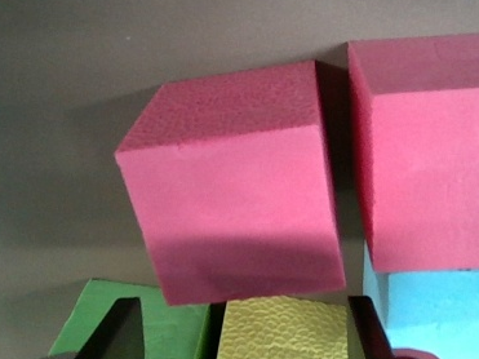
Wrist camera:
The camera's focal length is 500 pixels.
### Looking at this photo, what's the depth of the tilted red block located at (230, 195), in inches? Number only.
5.6

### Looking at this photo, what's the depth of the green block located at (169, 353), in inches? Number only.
8.2

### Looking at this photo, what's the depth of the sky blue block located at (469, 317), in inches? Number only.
6.5

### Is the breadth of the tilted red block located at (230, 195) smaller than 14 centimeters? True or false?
true

